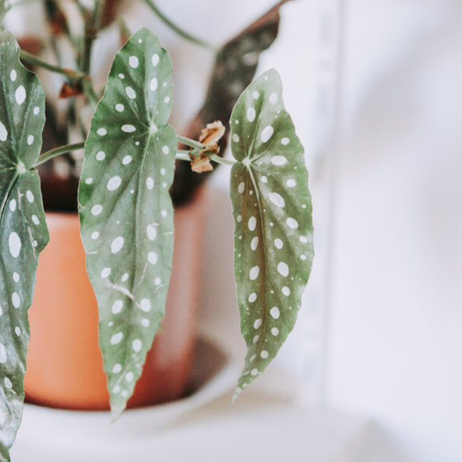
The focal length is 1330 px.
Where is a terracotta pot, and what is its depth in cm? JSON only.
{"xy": [78, 322], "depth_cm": 89.2}
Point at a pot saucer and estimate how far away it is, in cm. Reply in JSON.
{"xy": [142, 418], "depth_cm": 92.4}
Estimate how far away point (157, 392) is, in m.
0.94
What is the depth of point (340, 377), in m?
1.02
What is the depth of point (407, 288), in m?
0.98
